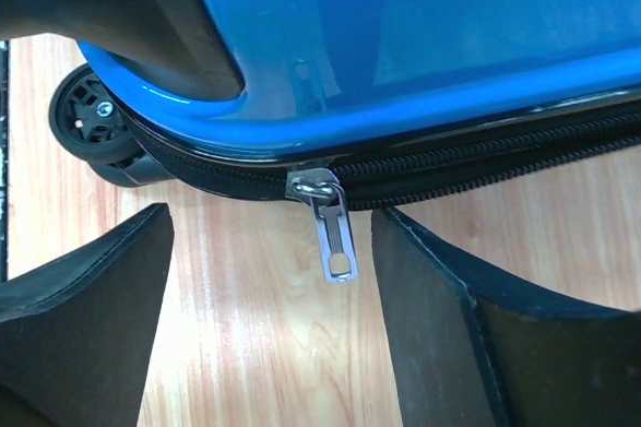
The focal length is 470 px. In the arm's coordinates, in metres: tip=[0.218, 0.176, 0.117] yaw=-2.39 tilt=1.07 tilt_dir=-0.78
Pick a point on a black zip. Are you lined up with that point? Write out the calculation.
Black zip: pixel (434, 169)
Going straight down, the gripper lands at: (276, 232)
Gap right in the picture ~ 0.053 m
Gap up in the picture ~ 0.012 m
Picture right, in the arm's axes = (cos(yaw), sin(yaw)) = (cos(-2.39), sin(-2.39)) = (-0.731, -0.683)
Picture up, in the arm's axes = (-sin(yaw), cos(yaw)) = (0.683, -0.731)
Move = gap right * picture right + gap up * picture up = 0.053 * (-0.731, -0.683) + 0.012 * (0.683, -0.731) = (-0.031, -0.045) m
Goal = tip + move = (0.218, 0.176) + (-0.031, -0.045) = (0.187, 0.131) m
Length of the move = sqrt((-0.031)**2 + (-0.045)**2) = 0.055 m
Lined up (within 0.02 m)? 0.055 >= 0.02, so no
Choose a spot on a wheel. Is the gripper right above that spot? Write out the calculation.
Wheel: pixel (93, 137)
Going straight down, the gripper lands at: (276, 232)
Gap right in the picture ~ -0.084 m
Gap up in the picture ~ 0.044 m
Picture right, in the arm's axes = (cos(yaw), sin(yaw)) = (cos(-2.39), sin(-2.39)) = (-0.731, -0.683)
Picture up, in the arm's axes = (-sin(yaw), cos(yaw)) = (0.683, -0.731)
Move = gap right * picture right + gap up * picture up = -0.084 * (-0.731, -0.683) + 0.044 * (0.683, -0.731) = (0.091, 0.025) m
Goal = tip + move = (0.218, 0.176) + (0.091, 0.025) = (0.309, 0.201) m
Length of the move = sqrt(0.091**2 + 0.025**2) = 0.094 m
Lined up (within 0.02 m)? 0.094 >= 0.02, so no
